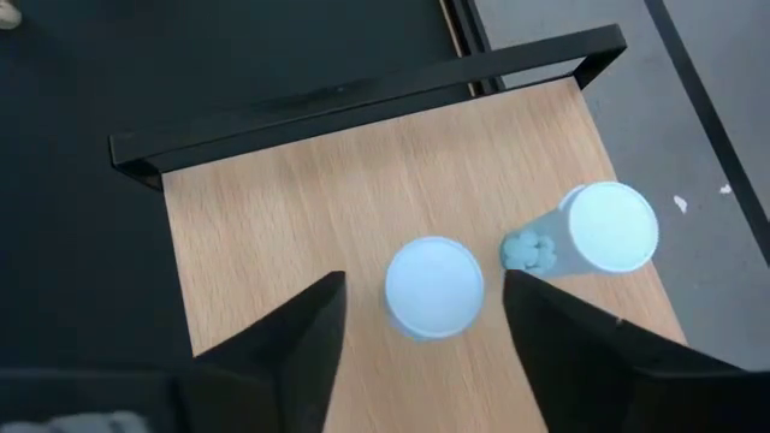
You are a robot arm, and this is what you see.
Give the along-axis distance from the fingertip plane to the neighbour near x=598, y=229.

0.6 cm

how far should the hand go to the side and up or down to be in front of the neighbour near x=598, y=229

5.0 cm right, then 1.4 cm up

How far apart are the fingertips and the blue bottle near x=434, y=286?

0.6 cm

